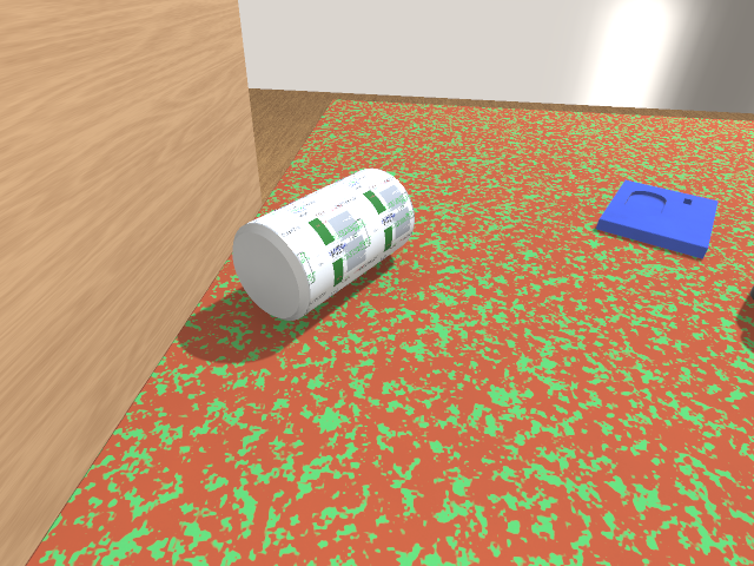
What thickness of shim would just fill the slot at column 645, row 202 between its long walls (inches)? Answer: 1.2 inches
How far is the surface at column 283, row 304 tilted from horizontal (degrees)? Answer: 90 deg
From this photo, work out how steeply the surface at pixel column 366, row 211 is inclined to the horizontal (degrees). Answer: 44 deg
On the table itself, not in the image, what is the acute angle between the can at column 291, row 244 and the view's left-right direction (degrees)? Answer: 54 deg
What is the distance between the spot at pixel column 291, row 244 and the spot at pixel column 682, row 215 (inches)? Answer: 14.3 inches
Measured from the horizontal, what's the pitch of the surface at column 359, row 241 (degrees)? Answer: 70 deg
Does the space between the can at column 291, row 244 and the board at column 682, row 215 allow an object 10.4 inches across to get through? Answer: no
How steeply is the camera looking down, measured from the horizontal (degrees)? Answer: 35 deg
